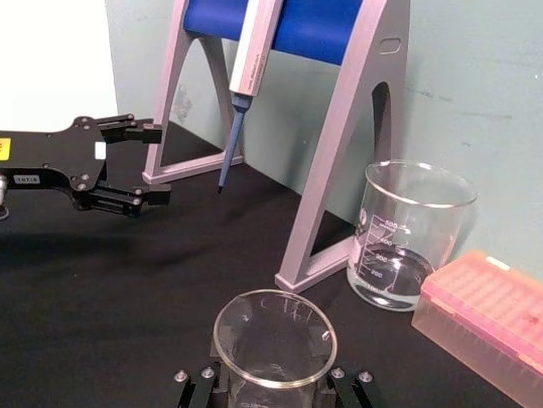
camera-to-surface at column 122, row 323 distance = 326 mm
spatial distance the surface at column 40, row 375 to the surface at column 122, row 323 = 70 mm
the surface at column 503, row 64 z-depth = 341 mm
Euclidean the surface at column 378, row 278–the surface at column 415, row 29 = 239 mm
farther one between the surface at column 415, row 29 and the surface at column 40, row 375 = the surface at column 415, row 29
